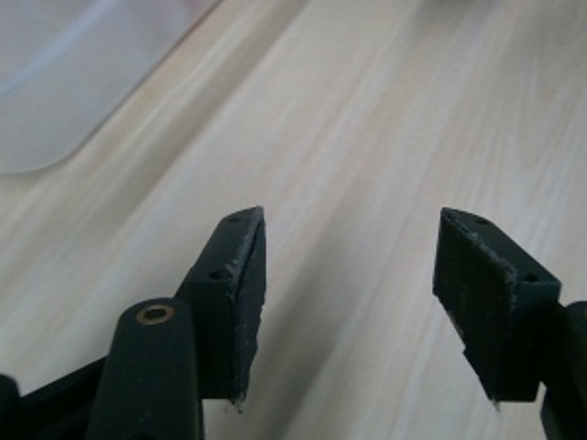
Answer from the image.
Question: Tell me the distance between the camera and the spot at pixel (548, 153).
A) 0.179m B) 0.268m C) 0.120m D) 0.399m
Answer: A

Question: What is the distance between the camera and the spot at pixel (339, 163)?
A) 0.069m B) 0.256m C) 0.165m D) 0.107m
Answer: C

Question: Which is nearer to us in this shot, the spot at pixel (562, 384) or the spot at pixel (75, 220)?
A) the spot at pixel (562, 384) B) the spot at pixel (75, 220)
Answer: A

